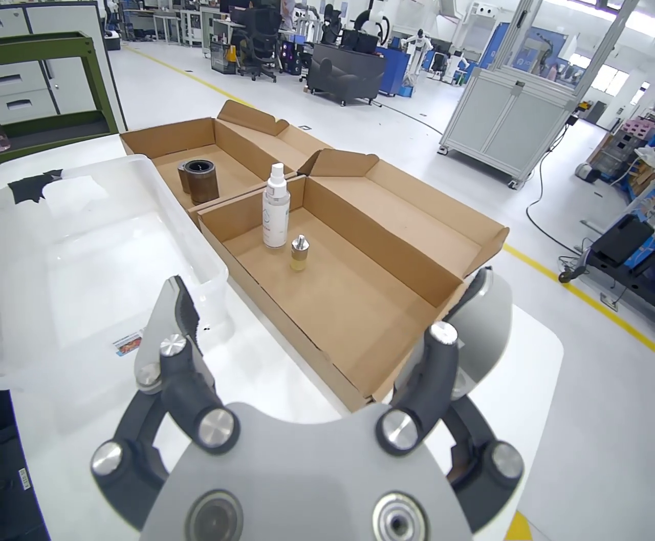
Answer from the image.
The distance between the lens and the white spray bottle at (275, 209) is 0.4 m.
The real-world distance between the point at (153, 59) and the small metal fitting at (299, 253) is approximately 5.2 m.
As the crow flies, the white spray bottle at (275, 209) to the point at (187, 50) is 6.3 m.
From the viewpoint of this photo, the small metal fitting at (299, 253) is 0.4 m away.
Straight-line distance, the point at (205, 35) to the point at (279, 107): 2.8 m.
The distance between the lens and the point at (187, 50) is 4.5 m.
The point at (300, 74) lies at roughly 4.3 m from the camera.
